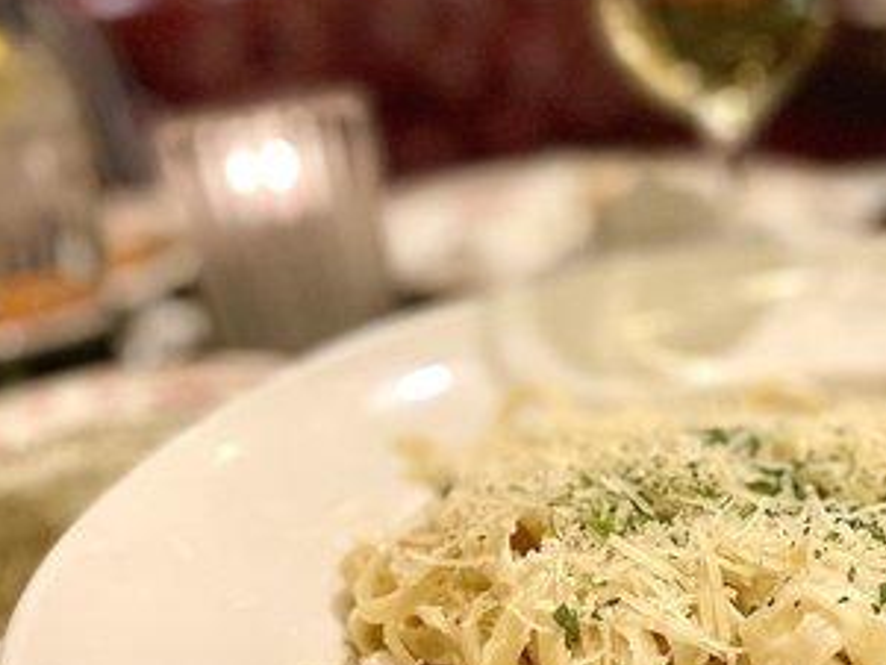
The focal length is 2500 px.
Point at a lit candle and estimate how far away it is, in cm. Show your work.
Location: (284, 216)
Edges: (254, 104), (313, 342)
Size in pixels = sqrt((313 - 254)**2 + (342 - 104)**2) = 245 px
Real size ~ 7.3 cm
Distance = focal length * real size / size in pixels = 2500 * 7.3 / 245 = 74.5 cm
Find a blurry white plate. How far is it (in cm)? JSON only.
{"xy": [575, 192], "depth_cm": 82.2}
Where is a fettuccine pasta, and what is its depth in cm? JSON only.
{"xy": [778, 619], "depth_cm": 50.1}
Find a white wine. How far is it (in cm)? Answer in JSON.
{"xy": [716, 1], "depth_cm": 70.3}
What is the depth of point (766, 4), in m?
0.704
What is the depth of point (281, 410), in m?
0.581
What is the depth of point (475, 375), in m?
0.613
